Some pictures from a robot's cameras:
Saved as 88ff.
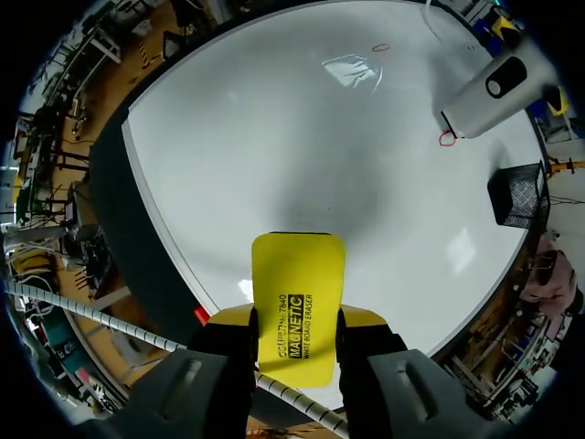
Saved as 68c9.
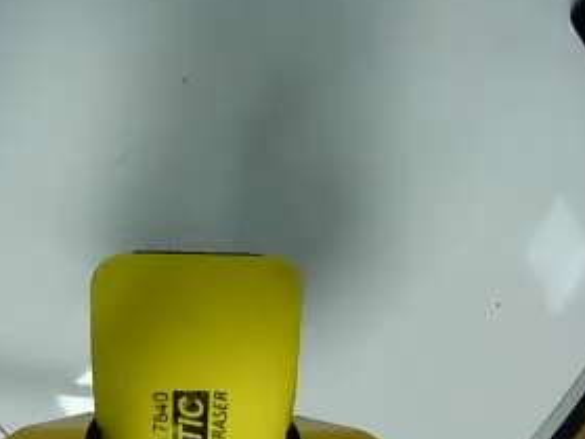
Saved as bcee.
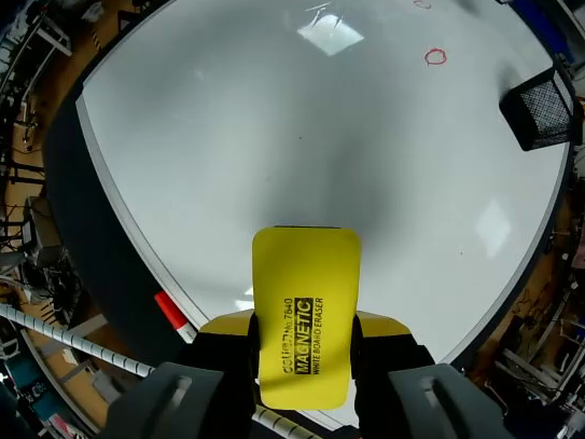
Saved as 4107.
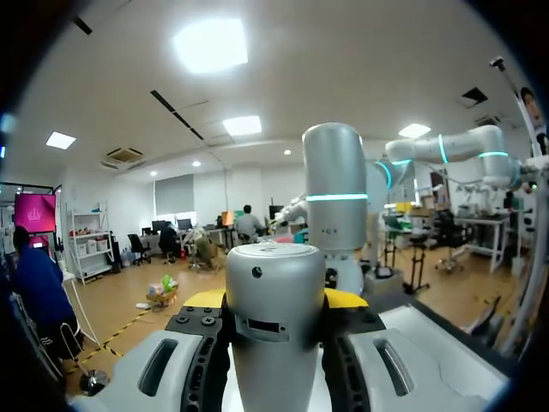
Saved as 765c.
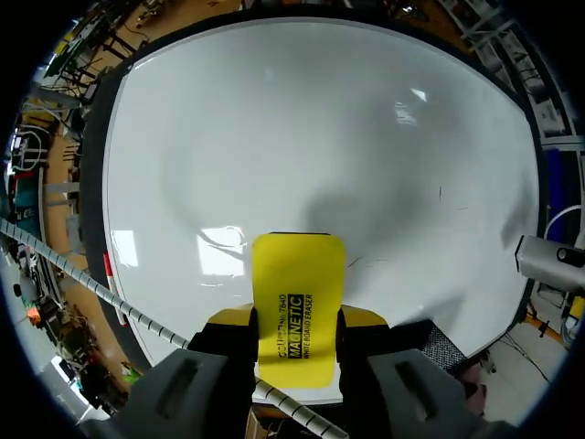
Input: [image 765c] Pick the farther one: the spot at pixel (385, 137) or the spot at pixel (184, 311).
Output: spot at pixel (184, 311)
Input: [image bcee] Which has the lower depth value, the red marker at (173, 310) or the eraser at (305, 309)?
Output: eraser
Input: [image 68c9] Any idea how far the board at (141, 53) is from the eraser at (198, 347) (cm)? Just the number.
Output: 12.9
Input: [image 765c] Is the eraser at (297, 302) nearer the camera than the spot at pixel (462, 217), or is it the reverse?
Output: eraser at (297, 302)
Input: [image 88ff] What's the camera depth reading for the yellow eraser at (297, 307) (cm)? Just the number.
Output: 9.2
